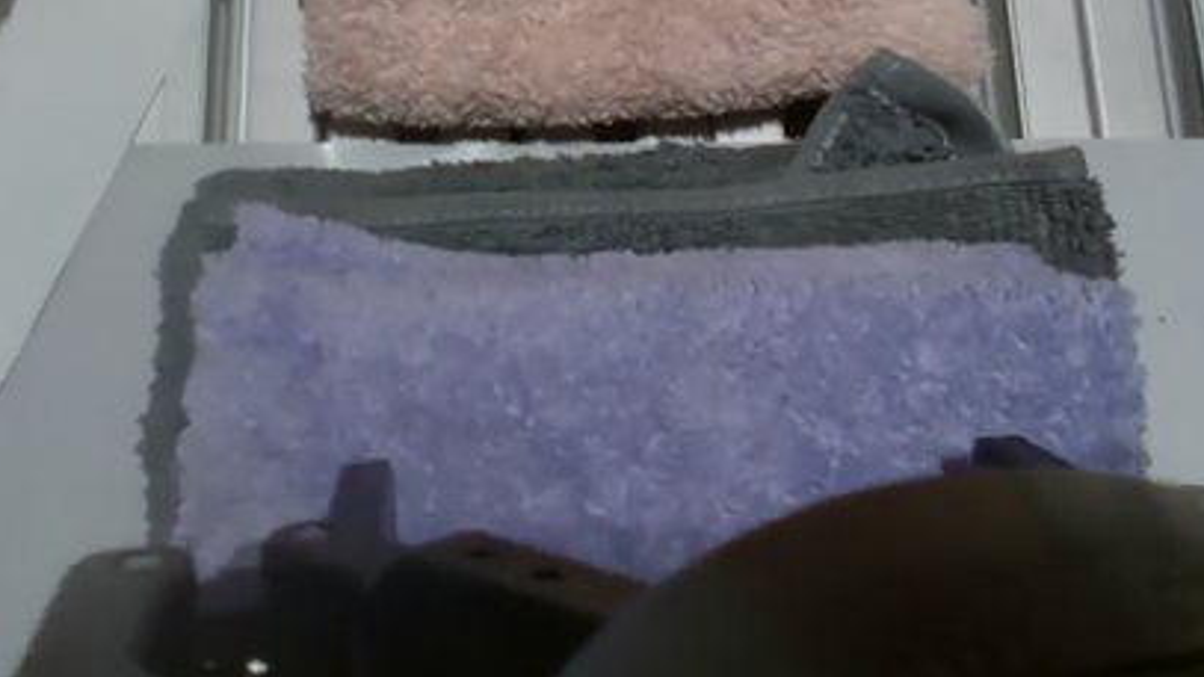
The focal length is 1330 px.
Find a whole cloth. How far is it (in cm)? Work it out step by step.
Pixel: (610, 403)
Endpoints: (189, 387), (1144, 407)
Apparent span = √((1144 − 189)² + (407 − 387)²) = 955 px
Real span ≈ 15.2 cm
Depth = focal length × real span ÷ apparent span = 1330 × 15.2 ÷ 955 = 21.2 cm
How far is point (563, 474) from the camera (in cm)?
21.3
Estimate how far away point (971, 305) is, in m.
0.218
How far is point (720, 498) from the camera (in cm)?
21.4
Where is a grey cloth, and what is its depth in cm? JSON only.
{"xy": [814, 193], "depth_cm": 26.5}
